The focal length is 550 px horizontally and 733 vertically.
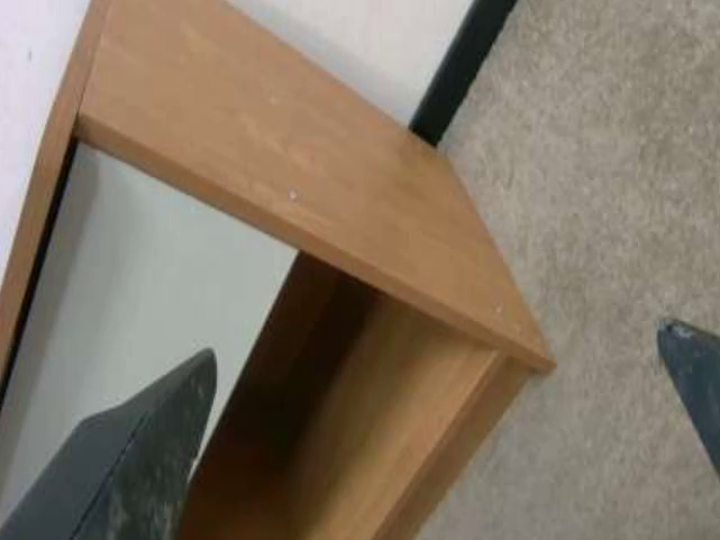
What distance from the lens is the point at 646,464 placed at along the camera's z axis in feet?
1.415

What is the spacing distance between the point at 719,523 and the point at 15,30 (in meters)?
0.758

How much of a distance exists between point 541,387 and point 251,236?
1.049 ft

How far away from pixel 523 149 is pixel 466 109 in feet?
0.459

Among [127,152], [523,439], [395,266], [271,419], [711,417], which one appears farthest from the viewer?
[271,419]

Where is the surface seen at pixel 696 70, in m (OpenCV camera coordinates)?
(0.315, -0.140, 0.496)

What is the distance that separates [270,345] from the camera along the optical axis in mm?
835

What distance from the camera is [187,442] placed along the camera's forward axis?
0.110m

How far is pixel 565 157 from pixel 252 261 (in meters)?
0.378

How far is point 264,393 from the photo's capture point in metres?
0.869

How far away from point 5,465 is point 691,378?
482 mm

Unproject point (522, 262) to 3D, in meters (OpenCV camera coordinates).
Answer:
(0.185, -0.007, 0.613)

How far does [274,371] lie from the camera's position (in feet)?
2.814

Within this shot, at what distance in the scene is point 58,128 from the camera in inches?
12.49

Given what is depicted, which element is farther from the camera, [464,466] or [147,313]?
[464,466]

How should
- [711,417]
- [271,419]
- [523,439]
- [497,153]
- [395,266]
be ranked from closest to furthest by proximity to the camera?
[711,417], [395,266], [523,439], [497,153], [271,419]

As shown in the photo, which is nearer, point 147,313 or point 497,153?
point 147,313

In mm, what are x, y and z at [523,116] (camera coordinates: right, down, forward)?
(206, -144, 680)

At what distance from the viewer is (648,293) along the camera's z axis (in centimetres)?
47.5

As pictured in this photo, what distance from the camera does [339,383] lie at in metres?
0.737

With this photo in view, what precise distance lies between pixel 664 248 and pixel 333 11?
1.454 ft

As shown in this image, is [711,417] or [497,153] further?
[497,153]

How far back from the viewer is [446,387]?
1.860 feet
